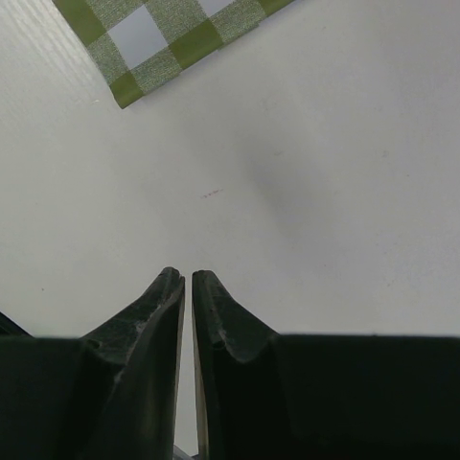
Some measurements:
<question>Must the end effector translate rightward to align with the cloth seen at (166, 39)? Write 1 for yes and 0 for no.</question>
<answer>0</answer>
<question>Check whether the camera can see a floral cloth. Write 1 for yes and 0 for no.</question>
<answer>0</answer>
